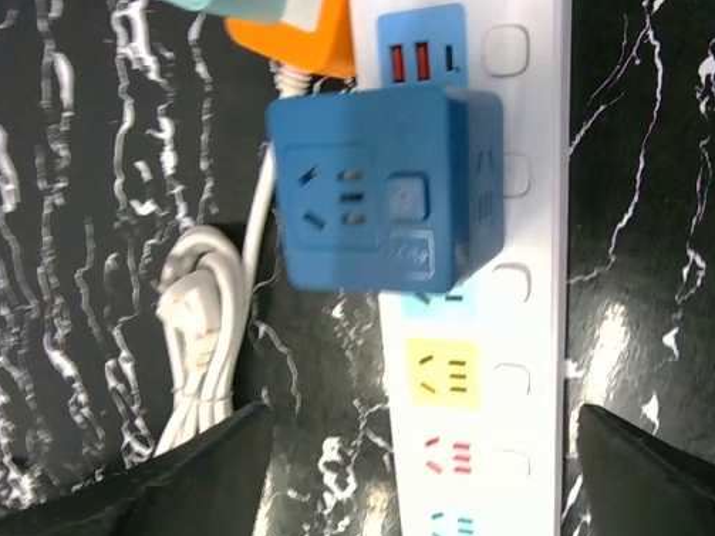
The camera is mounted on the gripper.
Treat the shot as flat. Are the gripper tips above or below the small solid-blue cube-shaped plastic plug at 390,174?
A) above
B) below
B) below
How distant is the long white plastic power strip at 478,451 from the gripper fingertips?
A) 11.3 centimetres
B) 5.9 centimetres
A) 11.3 centimetres
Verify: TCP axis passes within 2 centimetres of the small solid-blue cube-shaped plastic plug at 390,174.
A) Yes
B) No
B) No
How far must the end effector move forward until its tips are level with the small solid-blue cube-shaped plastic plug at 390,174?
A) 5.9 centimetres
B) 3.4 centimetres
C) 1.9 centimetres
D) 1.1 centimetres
A) 5.9 centimetres
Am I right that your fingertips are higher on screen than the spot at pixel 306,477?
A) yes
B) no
A) yes
